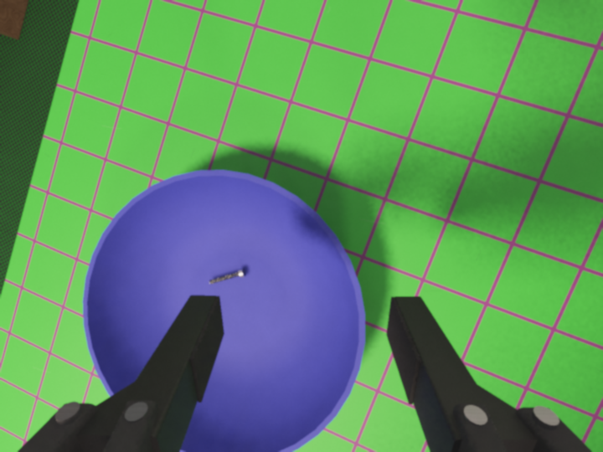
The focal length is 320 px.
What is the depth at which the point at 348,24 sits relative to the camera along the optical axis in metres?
0.19

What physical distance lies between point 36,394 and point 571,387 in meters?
0.36

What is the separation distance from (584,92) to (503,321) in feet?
0.43

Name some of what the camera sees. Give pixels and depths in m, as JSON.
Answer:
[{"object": "bowl", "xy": [265, 310], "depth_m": 0.203}, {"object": "bolt", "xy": [229, 276], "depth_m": 0.202}]

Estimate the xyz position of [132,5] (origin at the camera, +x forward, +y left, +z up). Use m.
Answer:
(0.214, 0.112, 0.146)

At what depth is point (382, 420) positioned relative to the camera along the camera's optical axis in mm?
198

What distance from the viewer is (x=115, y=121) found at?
220 millimetres

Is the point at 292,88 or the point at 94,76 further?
the point at 94,76

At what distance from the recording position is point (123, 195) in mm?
221

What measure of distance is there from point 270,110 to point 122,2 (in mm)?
127

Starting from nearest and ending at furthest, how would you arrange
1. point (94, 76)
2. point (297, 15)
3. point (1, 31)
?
point (297, 15) → point (94, 76) → point (1, 31)

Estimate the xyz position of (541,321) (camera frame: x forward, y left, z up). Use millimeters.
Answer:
(181, -134, -54)

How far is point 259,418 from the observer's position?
19.0cm

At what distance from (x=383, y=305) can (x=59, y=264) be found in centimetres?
22.7

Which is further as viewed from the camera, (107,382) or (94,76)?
(94,76)

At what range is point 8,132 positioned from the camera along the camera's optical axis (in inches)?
49.43

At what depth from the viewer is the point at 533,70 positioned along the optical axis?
0.18 meters

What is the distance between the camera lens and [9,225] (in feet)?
4.18
